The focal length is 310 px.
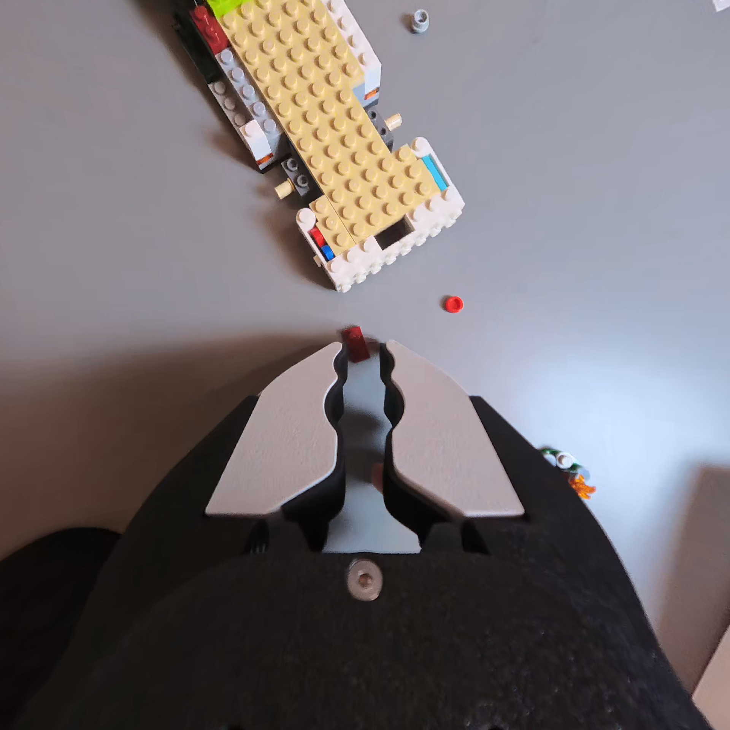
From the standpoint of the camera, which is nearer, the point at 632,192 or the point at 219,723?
the point at 219,723

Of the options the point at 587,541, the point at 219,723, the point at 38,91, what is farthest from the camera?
the point at 38,91

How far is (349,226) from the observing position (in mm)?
127

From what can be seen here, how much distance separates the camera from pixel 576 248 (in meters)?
0.15

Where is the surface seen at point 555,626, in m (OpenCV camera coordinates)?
(0.028, 0.038, 0.045)

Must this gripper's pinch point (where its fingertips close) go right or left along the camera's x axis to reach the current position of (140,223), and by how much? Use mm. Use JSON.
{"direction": "left", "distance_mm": 104}

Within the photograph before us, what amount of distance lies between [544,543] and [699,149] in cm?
21.4

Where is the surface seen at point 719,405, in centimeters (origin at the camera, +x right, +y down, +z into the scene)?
(17.9, 2.0, 15.5)

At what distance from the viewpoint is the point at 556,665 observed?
41mm

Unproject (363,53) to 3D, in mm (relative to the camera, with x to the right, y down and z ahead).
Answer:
(-1, -127, 125)

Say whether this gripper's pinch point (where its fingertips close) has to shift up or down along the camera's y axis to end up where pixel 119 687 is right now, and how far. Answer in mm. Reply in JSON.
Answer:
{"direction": "down", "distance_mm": 50}

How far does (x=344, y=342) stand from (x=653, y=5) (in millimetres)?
222

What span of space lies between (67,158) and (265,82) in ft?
0.33

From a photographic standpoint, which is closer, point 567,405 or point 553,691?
point 553,691

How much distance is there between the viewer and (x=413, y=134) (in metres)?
0.15

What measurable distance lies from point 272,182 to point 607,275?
169mm

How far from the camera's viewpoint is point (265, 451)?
0.251 ft

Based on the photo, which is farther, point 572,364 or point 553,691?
point 572,364

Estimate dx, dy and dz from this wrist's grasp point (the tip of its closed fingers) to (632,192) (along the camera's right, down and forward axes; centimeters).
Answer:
(13.2, -7.7, 0.7)

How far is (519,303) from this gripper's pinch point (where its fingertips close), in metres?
0.08

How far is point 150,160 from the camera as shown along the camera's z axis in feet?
0.47

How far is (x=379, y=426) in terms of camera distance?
149 mm

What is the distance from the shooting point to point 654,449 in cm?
15.4

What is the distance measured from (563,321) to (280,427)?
14.4cm

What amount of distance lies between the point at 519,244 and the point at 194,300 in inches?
6.27

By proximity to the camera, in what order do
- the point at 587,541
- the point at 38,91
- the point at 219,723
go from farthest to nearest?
the point at 38,91 → the point at 587,541 → the point at 219,723

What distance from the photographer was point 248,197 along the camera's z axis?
0.14 meters
